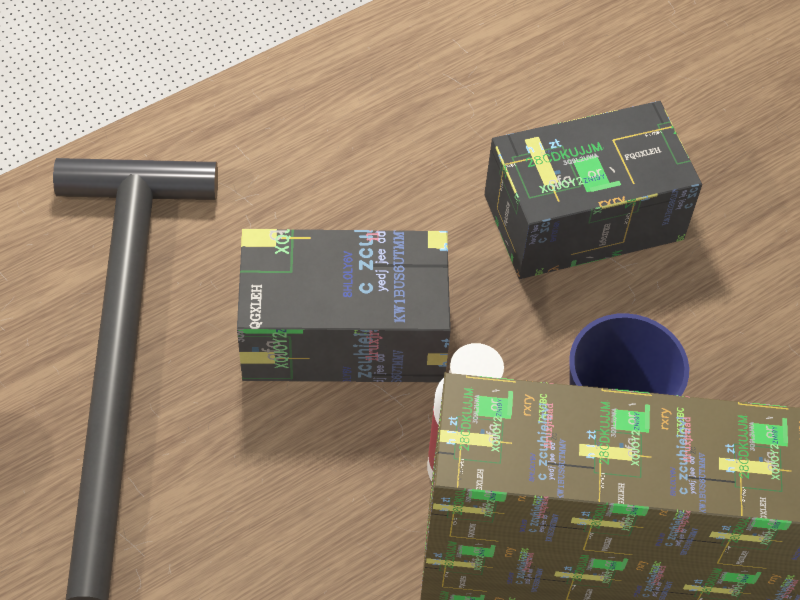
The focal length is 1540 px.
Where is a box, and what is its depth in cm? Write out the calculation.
Location: (590, 189)
Edges: (491, 211), (691, 164)
Apparent size = √((691 - 491)² + (211 - 164)²) = 205 px
True size ≈ 13.9 cm
Depth = focal length × true size / apparent size = 1540 × 13.9 / 205 = 104.4 cm
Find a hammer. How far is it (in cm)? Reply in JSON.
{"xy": [117, 340], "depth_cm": 98.5}
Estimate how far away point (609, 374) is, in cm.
98.3
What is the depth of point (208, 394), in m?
1.00
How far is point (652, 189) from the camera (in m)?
1.01
